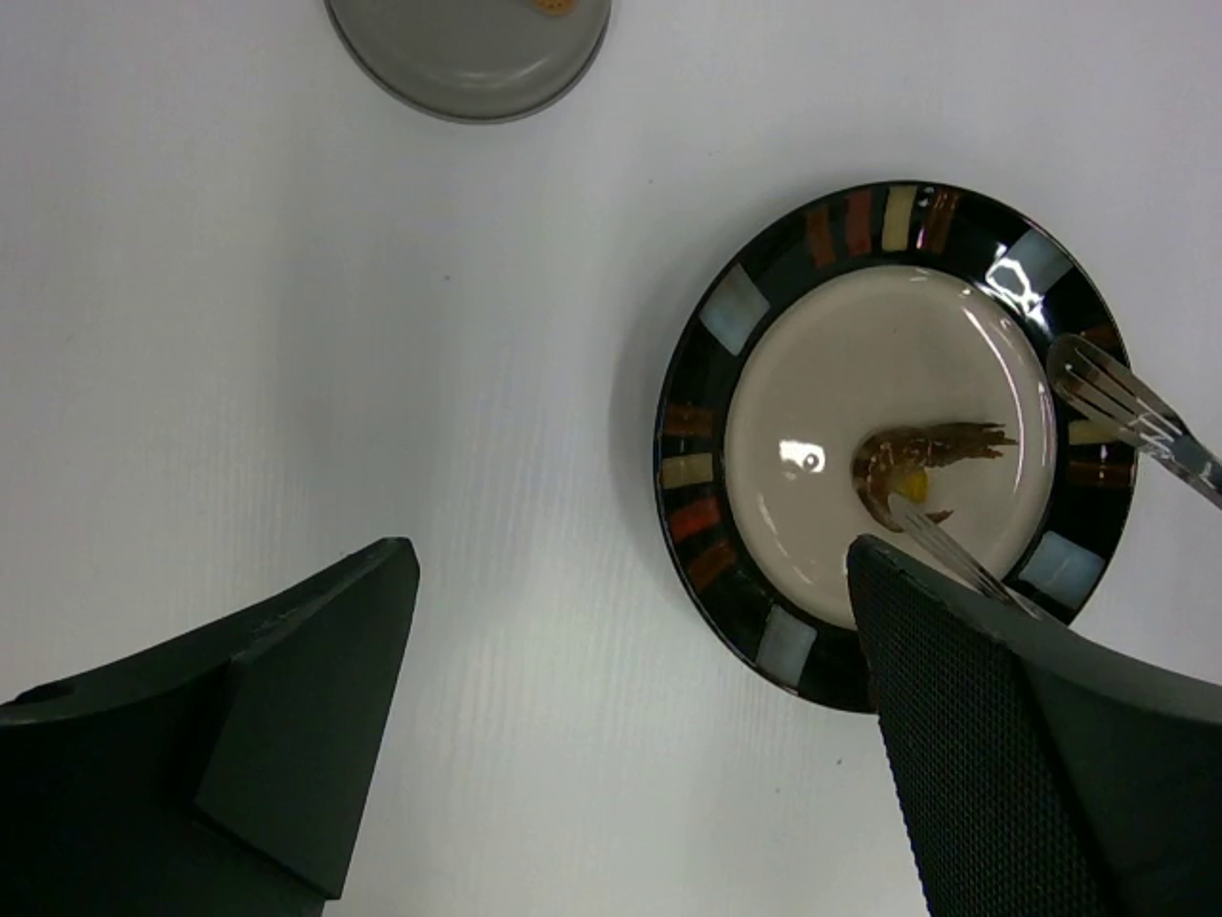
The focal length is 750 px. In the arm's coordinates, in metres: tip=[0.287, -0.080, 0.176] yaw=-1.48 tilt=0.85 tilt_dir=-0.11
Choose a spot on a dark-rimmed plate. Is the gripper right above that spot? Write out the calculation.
Dark-rimmed plate: at (951, 230)
Spot straight below the gripper: (546, 492)
Error right in the picture ≈ 0.169 m
Error up in the picture ≈ 0.108 m
Picture right, in the arm's axes = (cos(yaw), sin(yaw)) = (cos(-1.48), sin(-1.48)) = (0.091, -0.996)
Picture up, in the arm's axes = (-sin(yaw), cos(yaw)) = (0.996, 0.091)
Move = error right × picture right + error up × picture up = 0.169 × (0.091, -0.996) + 0.108 × (0.996, 0.091) = (0.123, -0.158) m
Target = tip + move = (0.287, -0.080) + (0.123, -0.158) = (0.410, -0.238) m
Length of the move = √(0.123² + (-0.158)²) = 0.200 m
Lined up (within 0.02 m)? 0.200 ≥ 0.02, so no
